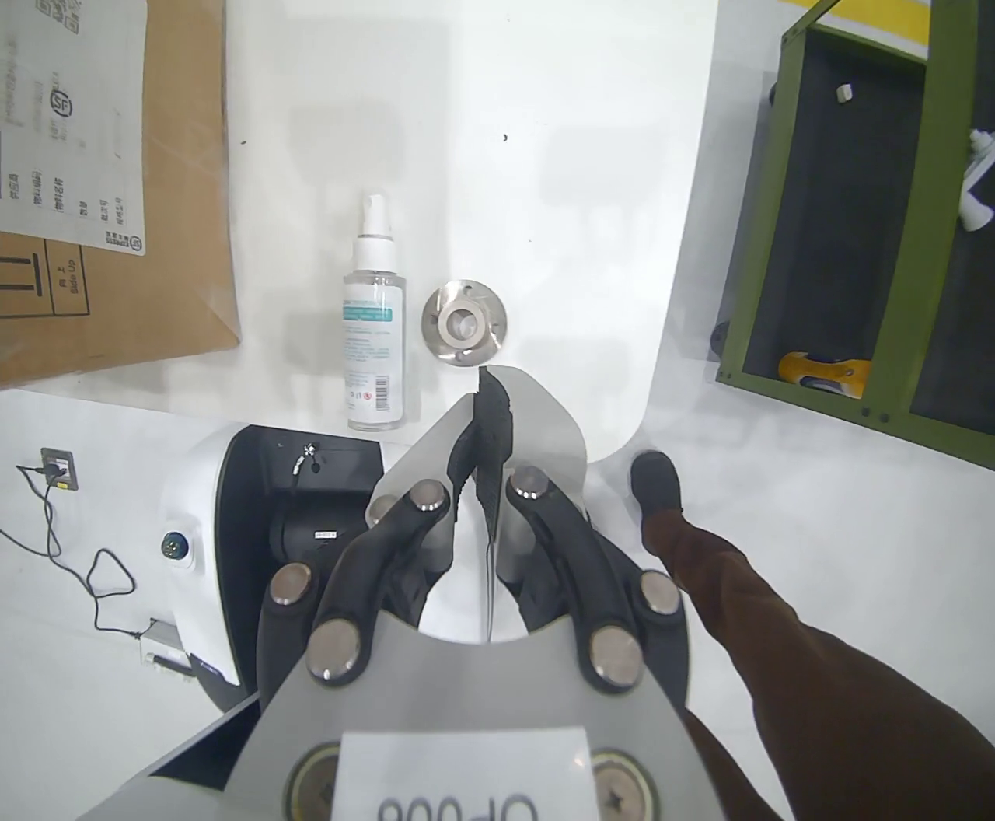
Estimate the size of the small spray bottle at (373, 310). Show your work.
True span ≈ 14.5 cm
Edges: (372, 431), (375, 194)
Span in pixels = √((375 - 372)² + (431 - 194)²) = 237 px
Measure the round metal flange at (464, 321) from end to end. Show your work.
True span ≈ 5.6 cm
Edges: (464, 280), (464, 366)
Span in pixels = 366 - 280 = 86 px
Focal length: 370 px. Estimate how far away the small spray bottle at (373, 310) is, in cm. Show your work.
Distance = focal length · true span / span in pixels = 370 · 14.5 / 237 = 22.6 cm
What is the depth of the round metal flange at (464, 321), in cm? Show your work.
Distance = focal length · true span / span in pixels = 370 · 5.6 / 86 = 24.1 cm
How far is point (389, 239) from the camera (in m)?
0.222
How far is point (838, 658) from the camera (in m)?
0.388
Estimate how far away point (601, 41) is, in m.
0.213
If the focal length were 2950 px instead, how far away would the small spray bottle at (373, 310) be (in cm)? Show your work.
Distance = focal length · true span / span in pixels = 2950 · 14.5 / 237 = 180.5 cm
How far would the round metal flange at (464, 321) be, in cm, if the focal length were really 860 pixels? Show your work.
Distance = focal length · true span / span in pixels = 860 · 5.6 / 86 = 56.0 cm
